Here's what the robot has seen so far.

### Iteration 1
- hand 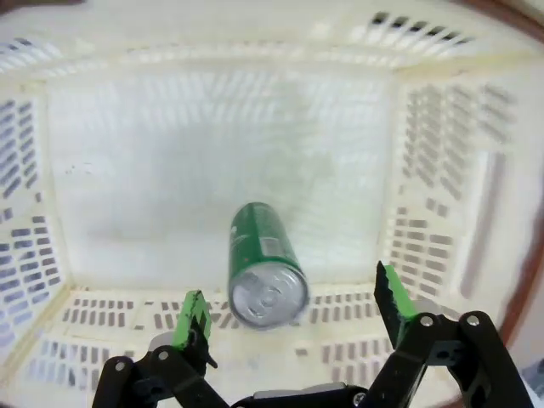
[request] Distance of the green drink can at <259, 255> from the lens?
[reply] about 19.2 cm
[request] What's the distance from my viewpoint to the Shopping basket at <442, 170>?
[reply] about 21.7 cm
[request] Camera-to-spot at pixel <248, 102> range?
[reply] about 26.6 cm
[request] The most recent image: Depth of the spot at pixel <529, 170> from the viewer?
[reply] about 12.7 cm
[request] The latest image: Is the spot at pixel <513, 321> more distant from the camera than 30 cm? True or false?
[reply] false

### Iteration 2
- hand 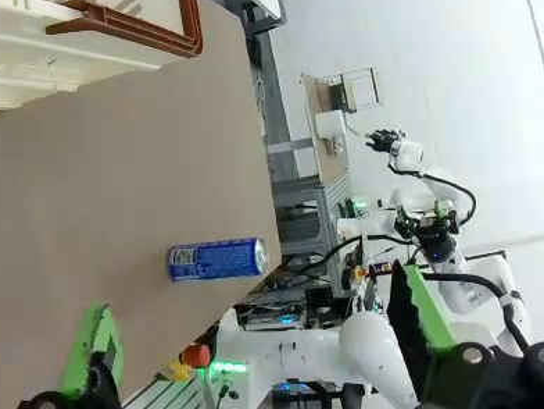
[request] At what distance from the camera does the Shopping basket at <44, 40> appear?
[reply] about 24.5 cm
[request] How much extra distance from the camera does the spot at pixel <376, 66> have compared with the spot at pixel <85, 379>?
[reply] about 406.1 cm
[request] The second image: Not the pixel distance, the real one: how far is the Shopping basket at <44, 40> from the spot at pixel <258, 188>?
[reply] about 86.0 cm
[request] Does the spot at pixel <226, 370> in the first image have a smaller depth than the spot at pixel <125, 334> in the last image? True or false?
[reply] true
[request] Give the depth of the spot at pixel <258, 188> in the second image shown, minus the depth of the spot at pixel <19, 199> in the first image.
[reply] 88.7 cm
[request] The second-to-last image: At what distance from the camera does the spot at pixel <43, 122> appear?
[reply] about 23.7 cm
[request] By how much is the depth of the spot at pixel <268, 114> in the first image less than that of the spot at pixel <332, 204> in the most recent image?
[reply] 260.5 cm
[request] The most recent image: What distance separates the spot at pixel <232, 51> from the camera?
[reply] about 104.9 cm
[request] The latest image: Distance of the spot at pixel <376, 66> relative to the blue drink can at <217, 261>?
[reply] about 385.9 cm
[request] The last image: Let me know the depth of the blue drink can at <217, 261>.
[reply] about 65.6 cm
